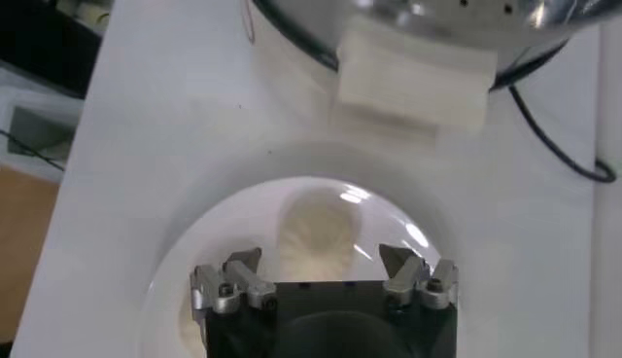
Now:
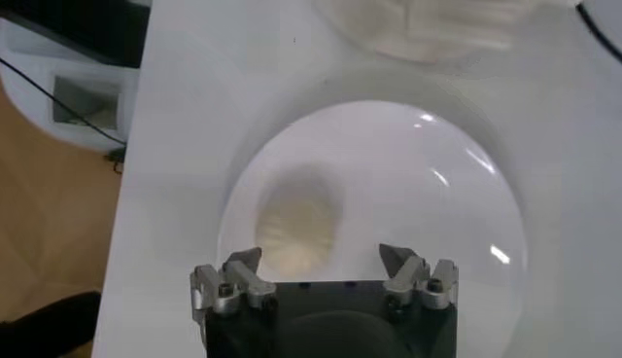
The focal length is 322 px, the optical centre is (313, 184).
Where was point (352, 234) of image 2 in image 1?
hidden
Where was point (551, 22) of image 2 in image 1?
[495, 106]
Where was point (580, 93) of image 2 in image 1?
[522, 175]
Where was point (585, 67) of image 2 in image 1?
[526, 150]
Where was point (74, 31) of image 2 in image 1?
[36, 65]
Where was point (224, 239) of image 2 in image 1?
[146, 321]
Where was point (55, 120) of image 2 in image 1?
[10, 152]
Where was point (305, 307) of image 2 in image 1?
on the gripper
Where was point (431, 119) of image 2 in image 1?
[374, 199]
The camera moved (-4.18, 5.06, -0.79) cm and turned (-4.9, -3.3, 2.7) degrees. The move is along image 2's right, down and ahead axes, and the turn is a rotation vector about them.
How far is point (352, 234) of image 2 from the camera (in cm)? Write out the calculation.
In image 1: hidden, so can't triangulate
Estimated depth ≈ 34.2 cm
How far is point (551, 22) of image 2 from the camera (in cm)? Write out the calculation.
In image 1: (495, 106)
Lens distortion: small
Without the rotation = (495, 106) rotated by (4.9, 3.3, -2.7) degrees = (521, 63)
Shift in y = 63 − 22 = 41 px
Pixels from centre = 63 − 184 = -121 px
Depth = (focal length × move down − pixels from centre × move ahead) ÷ shift = (322 × 5.06 − (-121) × (-0.79)) ÷ 41 = (1629.32 − 95.59) ÷ 41 = 1533.73 ÷ 41 = 37.4 cm
